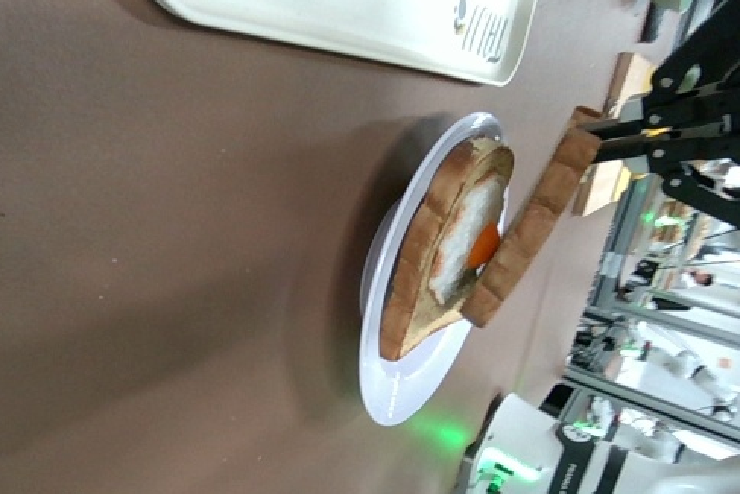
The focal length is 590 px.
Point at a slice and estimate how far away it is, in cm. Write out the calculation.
Location: (462, 204)
Edge pixels: (405, 354), (485, 139)
Apparent size = √((485 − 405)² + (354 − 139)²) = 229 px
Real size ≈ 14.4 cm
Distance from the camera = focal length × real size ÷ apparent size = 590 × 14.4 ÷ 229 = 37.1 cm
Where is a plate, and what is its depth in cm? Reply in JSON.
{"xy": [394, 389], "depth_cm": 40.9}
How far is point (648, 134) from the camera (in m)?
0.35
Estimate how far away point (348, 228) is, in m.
0.34
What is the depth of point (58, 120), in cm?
17.6
